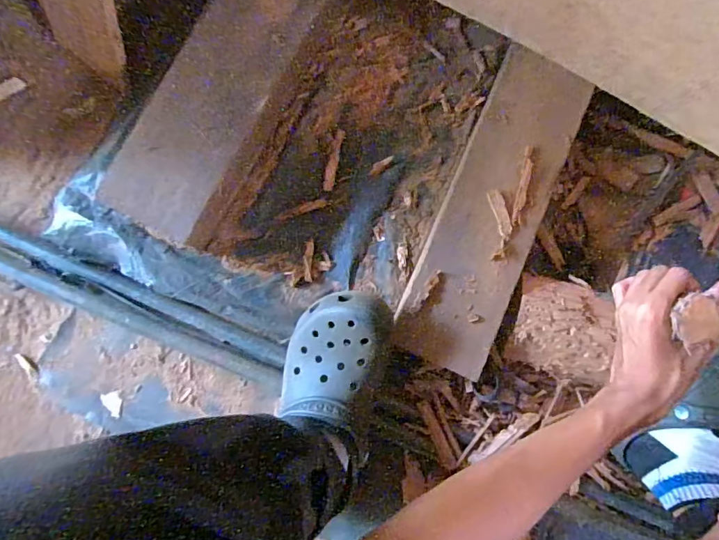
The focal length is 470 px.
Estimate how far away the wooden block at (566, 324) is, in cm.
58.2
